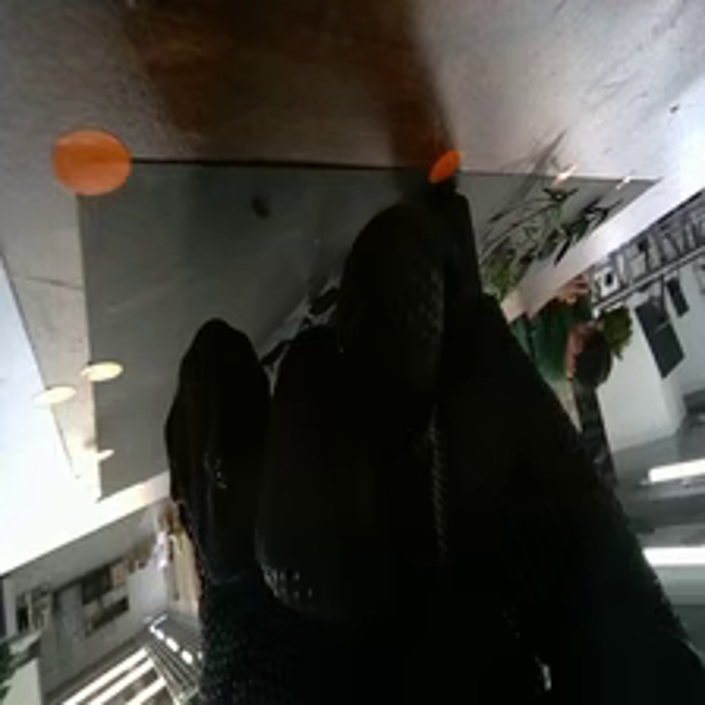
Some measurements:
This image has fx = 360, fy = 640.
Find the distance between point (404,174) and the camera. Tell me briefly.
Somewhere near 12.8 cm.
